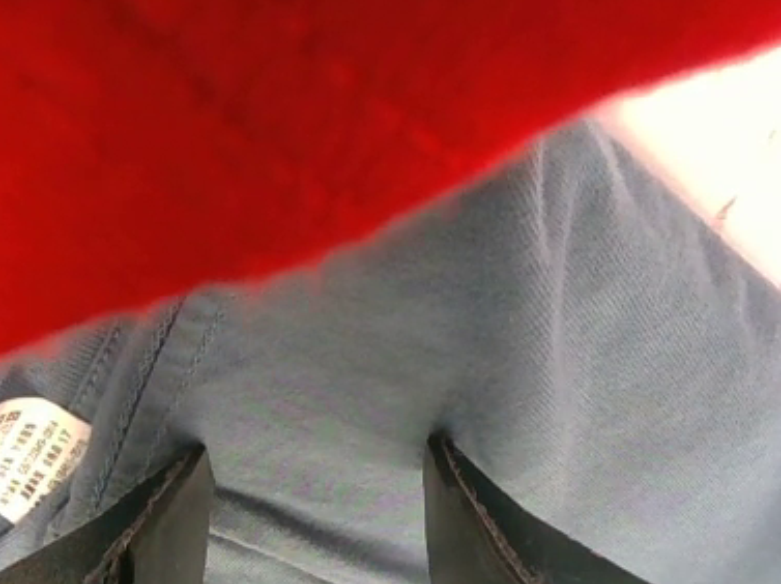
Query: Which side, left or right, should the arm veer to avoid clipping the grey cloth at <560, 319>?
Result: left
Query: Swinging the camera to the right, is the label at <25, 446> lost from view earlier or later than the middle of the current shot?
Result: earlier
